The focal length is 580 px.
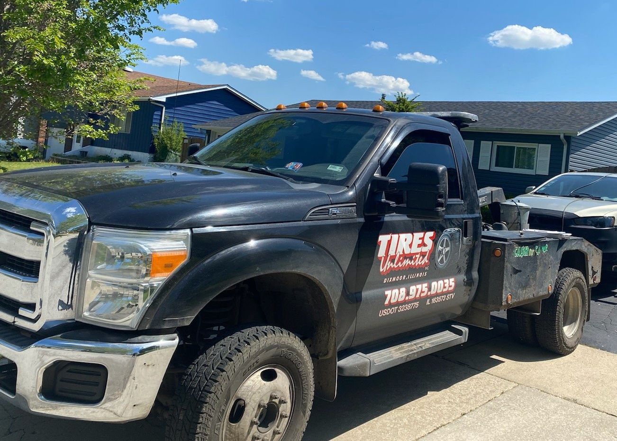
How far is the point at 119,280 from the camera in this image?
2.49 metres

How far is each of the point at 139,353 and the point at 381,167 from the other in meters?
1.93

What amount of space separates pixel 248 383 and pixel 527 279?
285 cm

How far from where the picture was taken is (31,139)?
13.6 meters

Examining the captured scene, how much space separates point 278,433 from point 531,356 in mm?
3433

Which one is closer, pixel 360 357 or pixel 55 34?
pixel 360 357

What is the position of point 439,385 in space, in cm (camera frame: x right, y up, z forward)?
(106, -133, 467)

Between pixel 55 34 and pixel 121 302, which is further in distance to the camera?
pixel 55 34

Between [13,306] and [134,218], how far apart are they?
2.55 feet

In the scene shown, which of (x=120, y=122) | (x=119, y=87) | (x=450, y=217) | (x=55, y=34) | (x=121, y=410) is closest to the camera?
(x=121, y=410)

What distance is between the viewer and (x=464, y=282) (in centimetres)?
434

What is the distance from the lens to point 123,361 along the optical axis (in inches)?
95.6

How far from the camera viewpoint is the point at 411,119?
4129mm

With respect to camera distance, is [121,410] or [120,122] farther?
[120,122]

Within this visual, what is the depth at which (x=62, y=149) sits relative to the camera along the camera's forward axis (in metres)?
33.3

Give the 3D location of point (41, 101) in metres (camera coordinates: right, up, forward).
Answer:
(-4.67, 2.08, 10.14)

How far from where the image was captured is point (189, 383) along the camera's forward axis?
2.66 metres

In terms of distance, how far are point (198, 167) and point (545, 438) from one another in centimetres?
290

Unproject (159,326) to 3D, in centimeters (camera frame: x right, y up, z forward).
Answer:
(-65, -46, 253)

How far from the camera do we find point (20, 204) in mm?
2789

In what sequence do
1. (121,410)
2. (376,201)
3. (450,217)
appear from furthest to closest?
1. (450,217)
2. (376,201)
3. (121,410)

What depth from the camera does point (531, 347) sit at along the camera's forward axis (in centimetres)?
581

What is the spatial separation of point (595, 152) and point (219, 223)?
22174 millimetres
